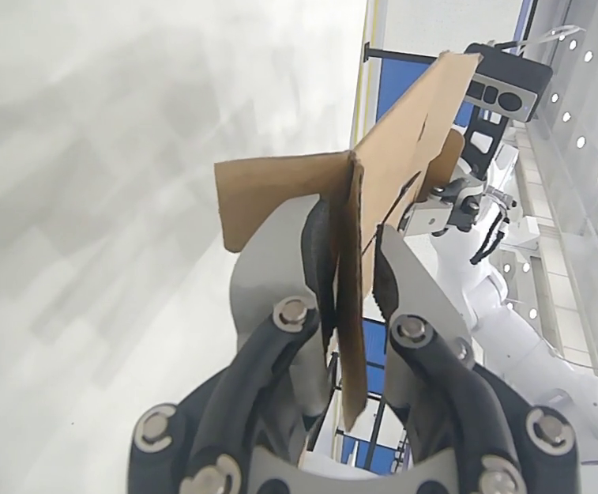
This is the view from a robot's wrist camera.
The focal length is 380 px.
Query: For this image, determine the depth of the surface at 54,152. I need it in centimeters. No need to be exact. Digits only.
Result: 17
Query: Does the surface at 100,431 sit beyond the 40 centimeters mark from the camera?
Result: No.
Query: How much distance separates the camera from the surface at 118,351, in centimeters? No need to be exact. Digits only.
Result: 24
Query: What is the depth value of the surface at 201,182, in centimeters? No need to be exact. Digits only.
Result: 28
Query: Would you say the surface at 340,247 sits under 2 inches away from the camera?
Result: No.
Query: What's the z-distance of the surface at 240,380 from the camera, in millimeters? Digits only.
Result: 77
